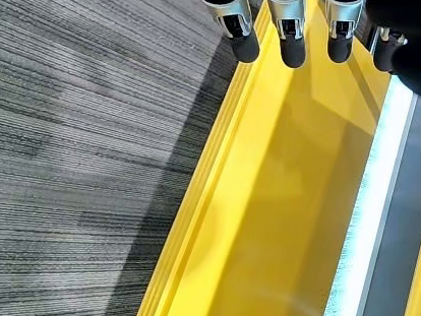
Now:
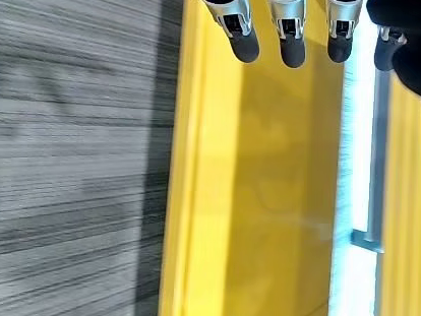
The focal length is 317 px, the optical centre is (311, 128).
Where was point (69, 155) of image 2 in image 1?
[81, 183]
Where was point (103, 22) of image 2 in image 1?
[154, 64]
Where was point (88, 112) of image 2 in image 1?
[113, 143]
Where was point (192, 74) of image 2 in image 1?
[223, 133]
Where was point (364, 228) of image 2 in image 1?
out of view
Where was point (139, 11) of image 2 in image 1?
[190, 59]
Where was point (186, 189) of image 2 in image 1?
[183, 248]
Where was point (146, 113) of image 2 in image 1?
[167, 154]
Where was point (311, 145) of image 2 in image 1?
[319, 222]
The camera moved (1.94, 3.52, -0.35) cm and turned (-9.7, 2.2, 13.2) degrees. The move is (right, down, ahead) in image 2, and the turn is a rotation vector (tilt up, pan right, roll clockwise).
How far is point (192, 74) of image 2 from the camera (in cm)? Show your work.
Same point in image 1: (223, 133)
Lens distortion: small
With the camera's turn undone = (223, 133) rotated by (9.7, -2.2, -13.2) degrees = (207, 101)
Parallax in y = 101 - 74 = 27 px
Pixels from centre = 101 - 128 = -27 px
Depth = (focal length × move down - pixels from centre × move ahead) / parallax = (317 × 3.52 - (-27) × (-0.35)) / 27 = (1115.84 - 9.45) / 27 = 1106.39 / 27 = 41.0 cm
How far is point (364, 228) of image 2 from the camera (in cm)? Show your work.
Same point in image 1: out of view, so can't triangulate
Estimated depth ≈ 97.8 cm
